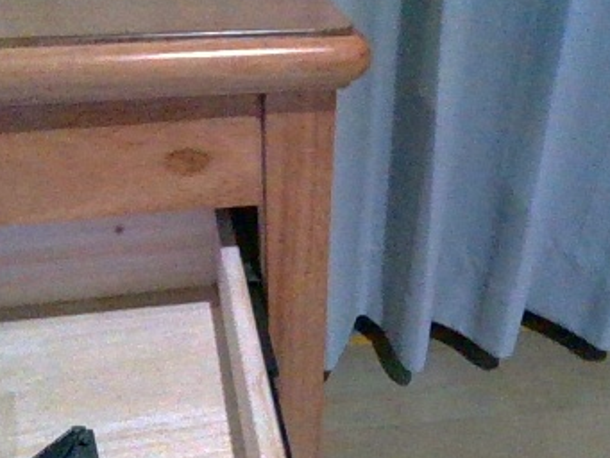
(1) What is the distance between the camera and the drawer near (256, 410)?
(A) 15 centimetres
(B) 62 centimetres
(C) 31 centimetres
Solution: C
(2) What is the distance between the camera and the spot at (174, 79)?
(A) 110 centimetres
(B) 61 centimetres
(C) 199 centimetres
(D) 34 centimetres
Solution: D
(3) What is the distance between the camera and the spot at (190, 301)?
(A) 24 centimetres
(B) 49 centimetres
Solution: B
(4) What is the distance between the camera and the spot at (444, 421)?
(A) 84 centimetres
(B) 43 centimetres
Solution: A
